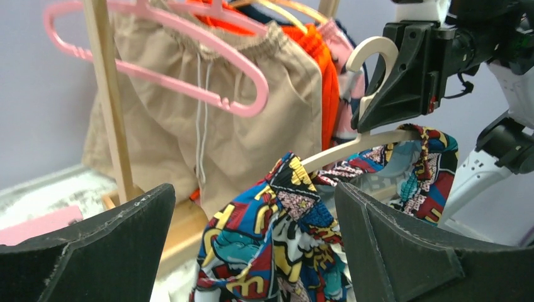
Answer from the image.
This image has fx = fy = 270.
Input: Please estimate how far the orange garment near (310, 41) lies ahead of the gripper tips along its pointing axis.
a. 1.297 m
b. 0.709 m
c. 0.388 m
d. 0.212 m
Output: c
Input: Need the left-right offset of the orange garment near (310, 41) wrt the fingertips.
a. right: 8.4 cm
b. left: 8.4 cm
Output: a
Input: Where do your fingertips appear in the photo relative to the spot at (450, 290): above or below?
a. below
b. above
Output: b
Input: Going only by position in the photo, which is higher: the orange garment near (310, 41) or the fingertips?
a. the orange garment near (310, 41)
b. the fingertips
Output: a
